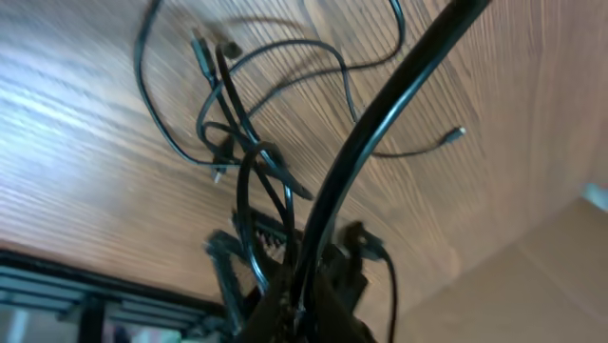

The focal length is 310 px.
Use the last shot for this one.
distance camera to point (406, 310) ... 89.8 centimetres
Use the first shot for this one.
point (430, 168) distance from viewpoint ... 47.0 centimetres
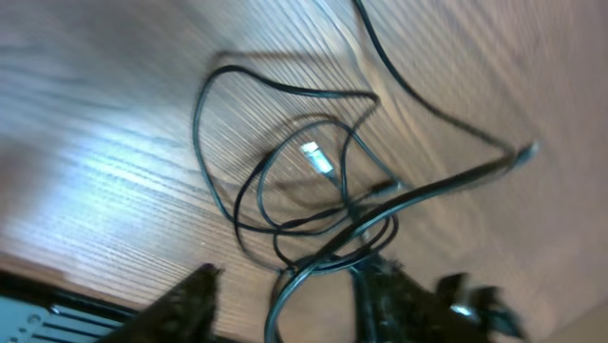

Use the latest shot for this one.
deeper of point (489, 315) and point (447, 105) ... point (447, 105)
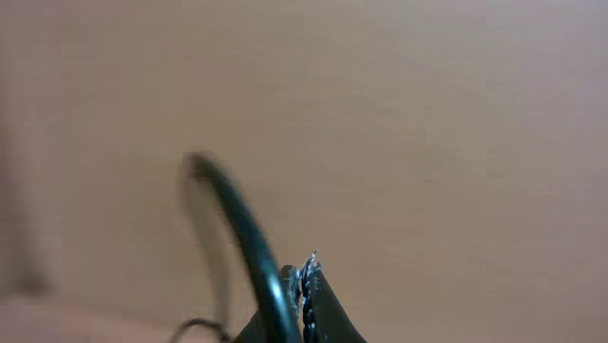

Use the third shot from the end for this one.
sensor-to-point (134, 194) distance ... 30.7 centimetres
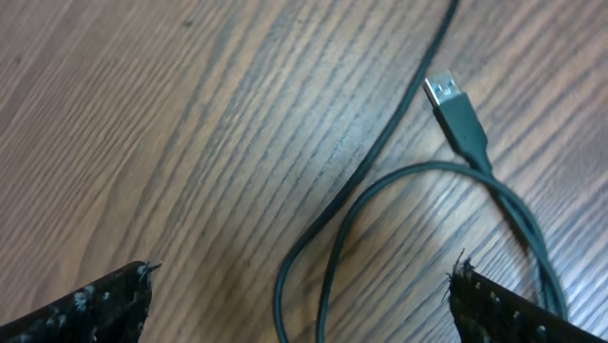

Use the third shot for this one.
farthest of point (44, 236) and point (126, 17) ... point (44, 236)
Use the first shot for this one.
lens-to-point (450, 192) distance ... 53.9 centimetres
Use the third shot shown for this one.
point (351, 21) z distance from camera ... 25.1 centimetres
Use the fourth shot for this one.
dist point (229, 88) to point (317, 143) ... 5.7 centimetres
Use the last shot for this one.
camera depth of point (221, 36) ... 16.9 centimetres
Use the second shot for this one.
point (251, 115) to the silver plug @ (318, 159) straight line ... 8.1 centimetres
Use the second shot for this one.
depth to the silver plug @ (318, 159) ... 30.8 centimetres
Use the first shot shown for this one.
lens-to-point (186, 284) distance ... 43.4 centimetres
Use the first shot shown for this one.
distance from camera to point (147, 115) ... 26.3 centimetres
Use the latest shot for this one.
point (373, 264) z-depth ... 14.8 centimetres
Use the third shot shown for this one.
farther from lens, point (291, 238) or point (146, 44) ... point (291, 238)
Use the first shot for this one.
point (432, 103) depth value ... 38.1 centimetres
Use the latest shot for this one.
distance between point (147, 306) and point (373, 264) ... 9.8 centimetres
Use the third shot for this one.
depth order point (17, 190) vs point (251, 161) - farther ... point (17, 190)
